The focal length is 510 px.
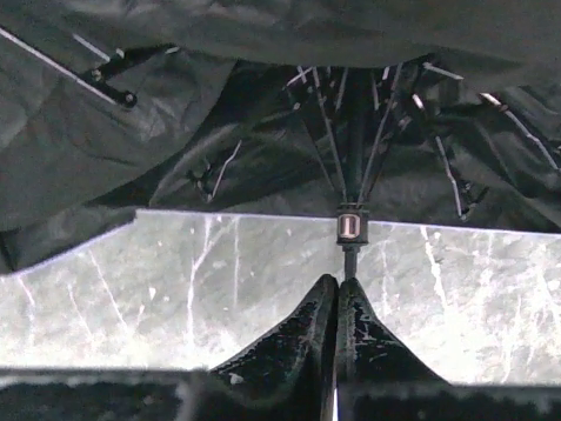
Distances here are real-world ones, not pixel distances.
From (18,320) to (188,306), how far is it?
11.0 centimetres

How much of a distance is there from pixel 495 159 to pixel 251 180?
166mm

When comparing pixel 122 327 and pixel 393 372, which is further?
pixel 122 327

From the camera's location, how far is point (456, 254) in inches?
13.87

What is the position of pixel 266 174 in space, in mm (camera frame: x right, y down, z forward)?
(-8, -25, 360)

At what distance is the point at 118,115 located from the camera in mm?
235

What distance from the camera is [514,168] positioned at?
32.3cm

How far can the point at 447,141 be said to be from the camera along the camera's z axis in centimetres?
33.4

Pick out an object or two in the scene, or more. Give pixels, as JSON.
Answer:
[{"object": "shaft", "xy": [347, 254]}, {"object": "ribs", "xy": [328, 140]}]

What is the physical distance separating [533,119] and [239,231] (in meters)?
0.21

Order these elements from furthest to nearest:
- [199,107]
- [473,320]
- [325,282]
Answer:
[473,320], [199,107], [325,282]

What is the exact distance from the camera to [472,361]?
348 millimetres

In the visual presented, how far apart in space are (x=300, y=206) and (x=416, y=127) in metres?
0.10

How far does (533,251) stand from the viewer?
350mm

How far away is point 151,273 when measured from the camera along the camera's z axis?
36.0 centimetres

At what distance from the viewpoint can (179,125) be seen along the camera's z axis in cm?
24.3

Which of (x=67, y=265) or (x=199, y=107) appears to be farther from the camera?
(x=67, y=265)

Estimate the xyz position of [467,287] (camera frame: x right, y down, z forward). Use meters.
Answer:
(0.135, 0.056, 0.351)
